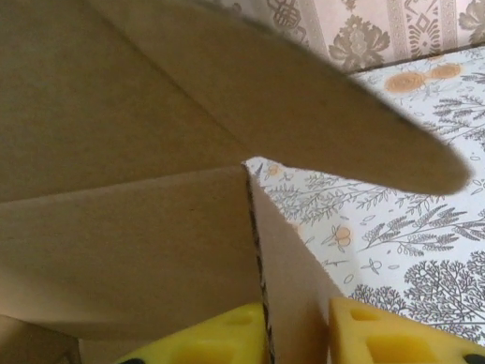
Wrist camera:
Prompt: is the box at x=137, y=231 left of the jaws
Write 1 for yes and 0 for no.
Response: 1

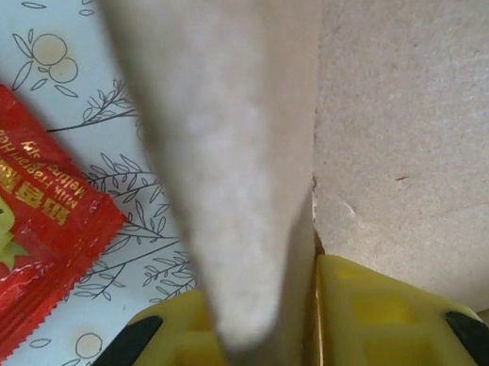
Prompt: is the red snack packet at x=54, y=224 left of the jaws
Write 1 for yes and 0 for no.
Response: 1

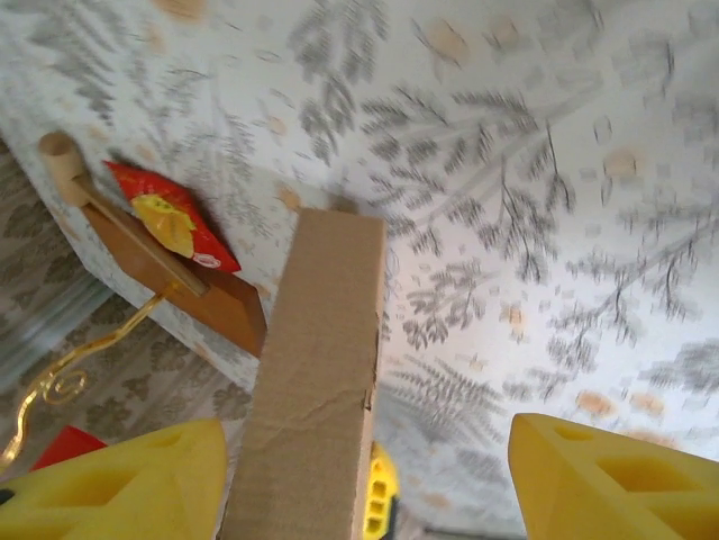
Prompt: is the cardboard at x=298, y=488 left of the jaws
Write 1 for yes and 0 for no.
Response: 1

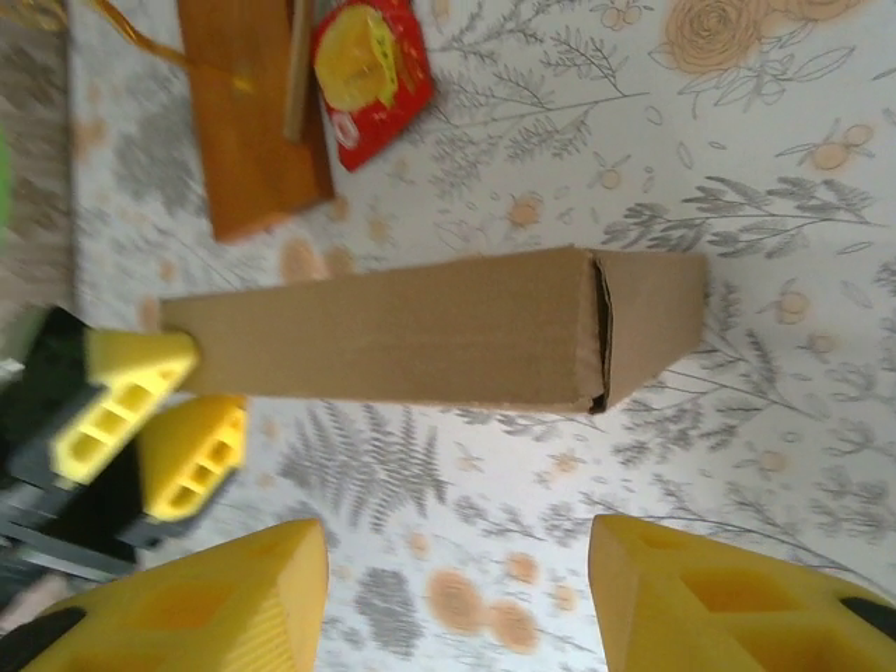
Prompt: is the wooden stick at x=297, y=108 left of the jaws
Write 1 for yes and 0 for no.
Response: 1

